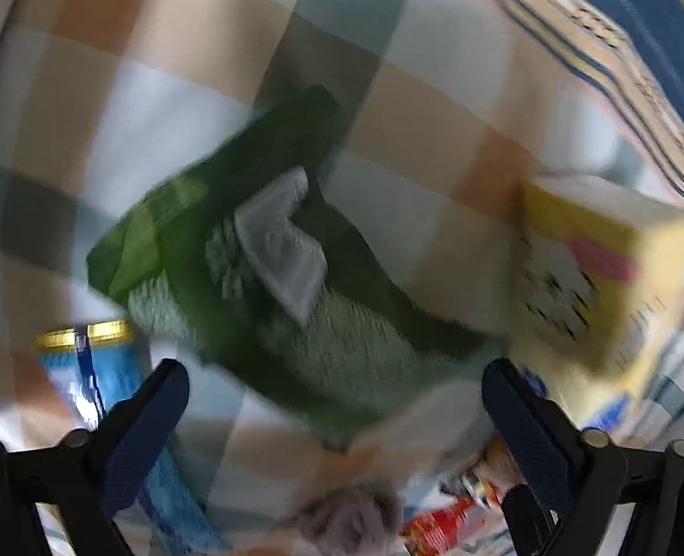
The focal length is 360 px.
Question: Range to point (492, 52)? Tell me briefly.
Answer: Point (492, 52) sits 0.074 metres from the camera.

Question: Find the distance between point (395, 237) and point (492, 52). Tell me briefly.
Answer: The Euclidean distance from point (395, 237) to point (492, 52) measures 0.057 metres.

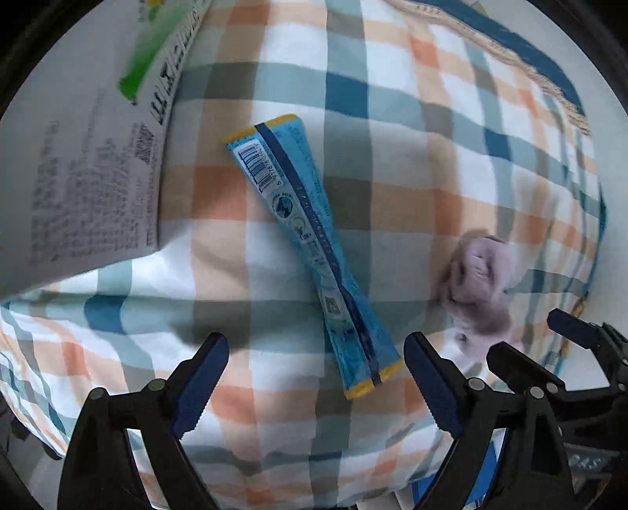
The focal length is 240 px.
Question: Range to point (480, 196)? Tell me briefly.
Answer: Point (480, 196) sits 0.150 metres from the camera.

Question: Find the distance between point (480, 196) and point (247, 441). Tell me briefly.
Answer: The Euclidean distance from point (480, 196) to point (247, 441) measures 0.260 metres.

